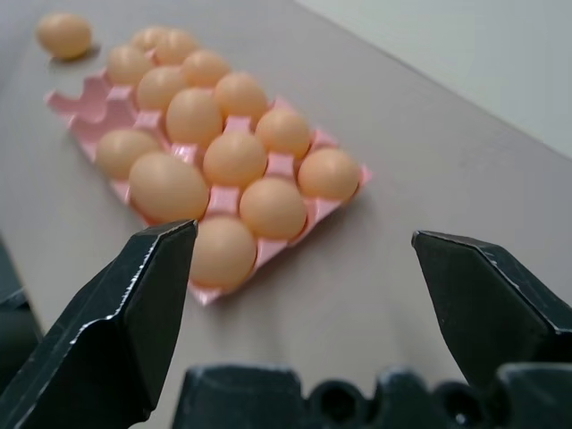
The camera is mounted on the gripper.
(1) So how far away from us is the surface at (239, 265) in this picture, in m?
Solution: I'd estimate 0.185 metres.
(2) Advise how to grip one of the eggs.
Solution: Gently, with light pressure around its sides
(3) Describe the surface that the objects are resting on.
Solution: A plain, light grey tabletop
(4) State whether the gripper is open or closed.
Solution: Open
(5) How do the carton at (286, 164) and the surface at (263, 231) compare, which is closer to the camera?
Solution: The surface at (263, 231) is the nearer one.
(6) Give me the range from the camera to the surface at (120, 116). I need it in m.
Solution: Around 0.271 metres.
